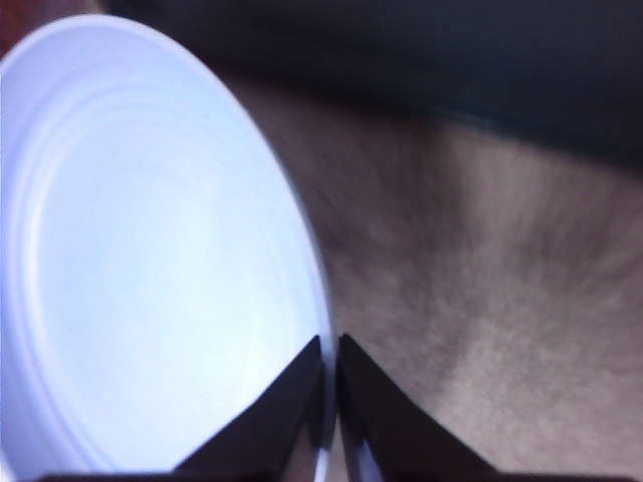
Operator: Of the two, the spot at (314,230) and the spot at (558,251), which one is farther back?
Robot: The spot at (314,230).
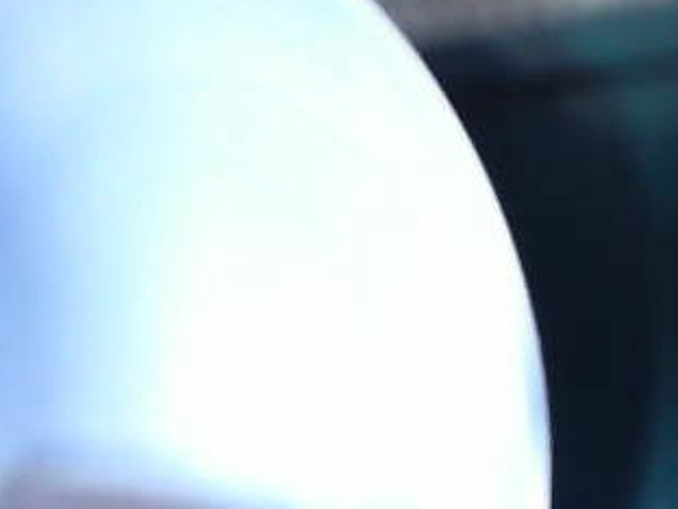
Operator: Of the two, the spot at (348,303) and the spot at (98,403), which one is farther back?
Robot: The spot at (98,403).
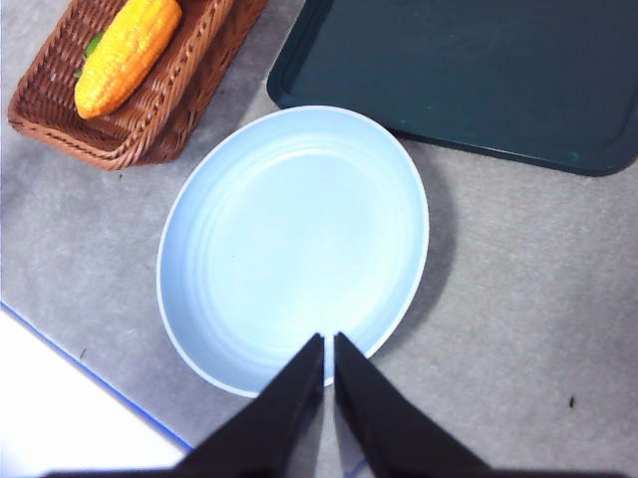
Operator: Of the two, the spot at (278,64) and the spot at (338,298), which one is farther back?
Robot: The spot at (278,64).
